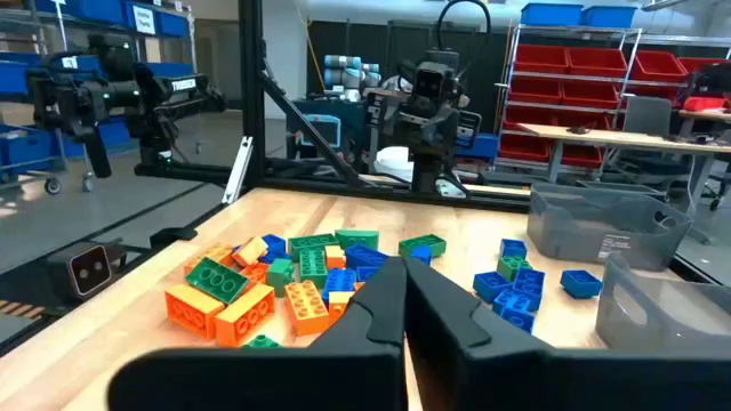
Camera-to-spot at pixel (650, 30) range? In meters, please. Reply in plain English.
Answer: The depth of the spot at pixel (650, 30) is 3.29 m.
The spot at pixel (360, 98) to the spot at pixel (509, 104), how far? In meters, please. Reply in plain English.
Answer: distance from the spot at pixel (360, 98) to the spot at pixel (509, 104) is roughly 1.39 m
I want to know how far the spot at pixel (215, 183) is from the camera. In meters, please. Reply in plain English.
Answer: The scene depth at the spot at pixel (215, 183) is 0.80 m.
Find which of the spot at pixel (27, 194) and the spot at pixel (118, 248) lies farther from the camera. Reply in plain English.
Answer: Between the spot at pixel (27, 194) and the spot at pixel (118, 248), the object deeper in the scene is the spot at pixel (27, 194).
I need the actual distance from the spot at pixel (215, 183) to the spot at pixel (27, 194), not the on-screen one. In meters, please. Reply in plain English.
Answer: Between the spot at pixel (215, 183) and the spot at pixel (27, 194), the distance is 2.56 m.
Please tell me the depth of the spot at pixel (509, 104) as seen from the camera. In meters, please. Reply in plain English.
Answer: The estimated depth of the spot at pixel (509, 104) from the camera is 3.17 m.
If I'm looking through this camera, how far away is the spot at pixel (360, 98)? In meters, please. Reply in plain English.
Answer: Seen from the camera, the spot at pixel (360, 98) lies at a depth of 2.62 m.
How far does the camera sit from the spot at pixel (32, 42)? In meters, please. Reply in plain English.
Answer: From the lens, the spot at pixel (32, 42) is about 2.92 m away.
